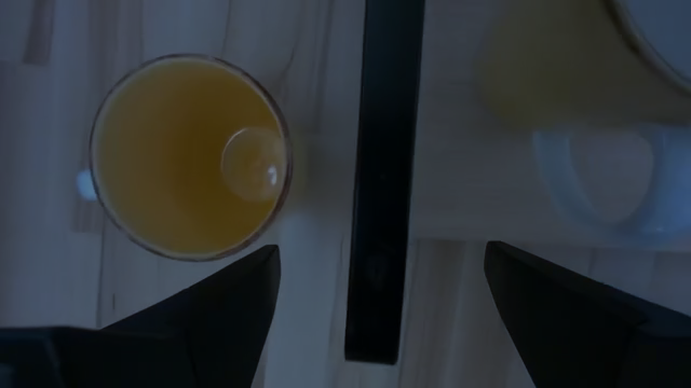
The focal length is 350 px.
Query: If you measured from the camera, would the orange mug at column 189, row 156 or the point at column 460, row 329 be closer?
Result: Between the orange mug at column 189, row 156 and the point at column 460, row 329, the lens is nearest to the orange mug at column 189, row 156.
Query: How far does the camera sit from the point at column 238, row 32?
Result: From where the picture was taken, the point at column 238, row 32 is about 23.8 cm away.
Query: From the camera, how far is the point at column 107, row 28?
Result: Relative to the camera, the point at column 107, row 28 sits at a depth of 24.2 cm.
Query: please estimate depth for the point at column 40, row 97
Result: In camera coordinates, the point at column 40, row 97 has a depth of 24.7 cm.
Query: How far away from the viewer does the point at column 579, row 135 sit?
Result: Looking through the camera, the point at column 579, row 135 is about 18.8 cm away.
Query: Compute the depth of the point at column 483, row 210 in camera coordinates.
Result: The point at column 483, row 210 sits 24.0 cm from the camera.
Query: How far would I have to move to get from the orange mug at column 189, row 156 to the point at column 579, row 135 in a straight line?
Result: The direct distance between the orange mug at column 189, row 156 and the point at column 579, row 135 works out to 21.3 cm.
